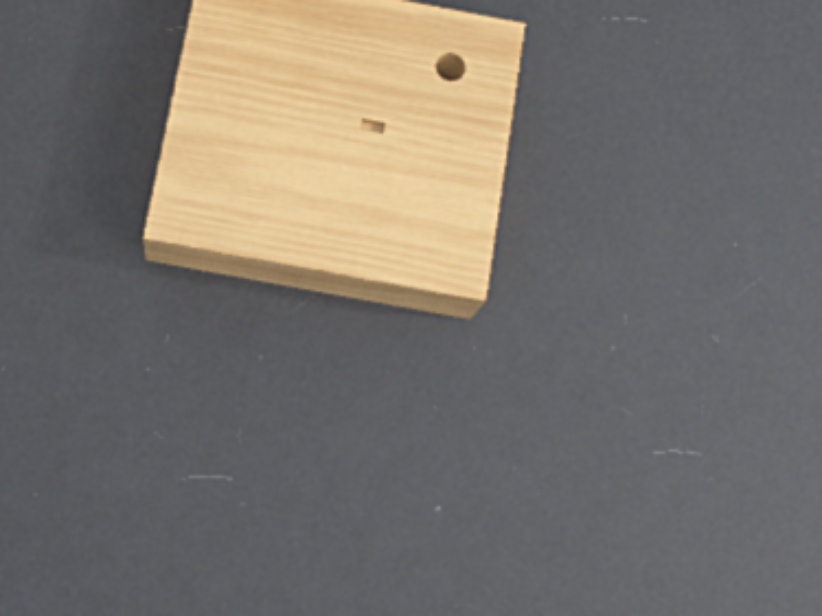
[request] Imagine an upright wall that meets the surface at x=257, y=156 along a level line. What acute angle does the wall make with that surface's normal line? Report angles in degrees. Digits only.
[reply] 0
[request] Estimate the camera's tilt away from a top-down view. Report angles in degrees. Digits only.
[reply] 15
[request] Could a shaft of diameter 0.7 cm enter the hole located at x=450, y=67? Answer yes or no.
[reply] yes
